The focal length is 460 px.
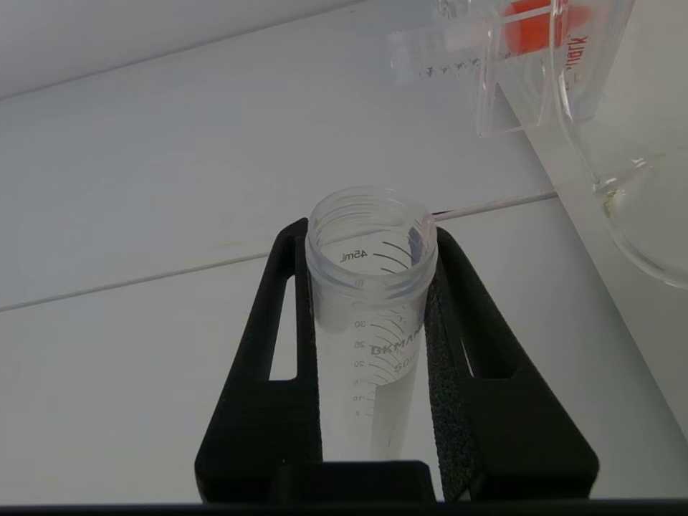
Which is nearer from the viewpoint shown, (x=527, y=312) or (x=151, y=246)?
(x=527, y=312)

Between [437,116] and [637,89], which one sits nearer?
[637,89]

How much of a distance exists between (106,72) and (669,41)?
0.702m

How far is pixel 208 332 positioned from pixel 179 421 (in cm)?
7.7

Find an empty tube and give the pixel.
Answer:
(370, 302)

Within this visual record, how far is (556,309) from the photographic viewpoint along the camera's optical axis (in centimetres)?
36.0

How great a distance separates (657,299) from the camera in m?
0.312

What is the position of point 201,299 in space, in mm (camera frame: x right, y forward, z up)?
(-132, 423, -39)

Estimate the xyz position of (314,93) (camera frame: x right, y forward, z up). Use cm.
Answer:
(-3.6, 55.3, 19.8)

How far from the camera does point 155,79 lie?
25.11 inches

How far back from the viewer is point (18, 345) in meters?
0.437

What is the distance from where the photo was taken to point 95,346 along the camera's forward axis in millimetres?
419

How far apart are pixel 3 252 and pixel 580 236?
59.2cm

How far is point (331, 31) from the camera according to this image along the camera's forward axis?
620 mm

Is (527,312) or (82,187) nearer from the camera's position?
(527,312)

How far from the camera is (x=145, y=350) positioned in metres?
0.407

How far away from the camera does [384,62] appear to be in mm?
560

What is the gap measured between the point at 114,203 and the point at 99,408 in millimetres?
239
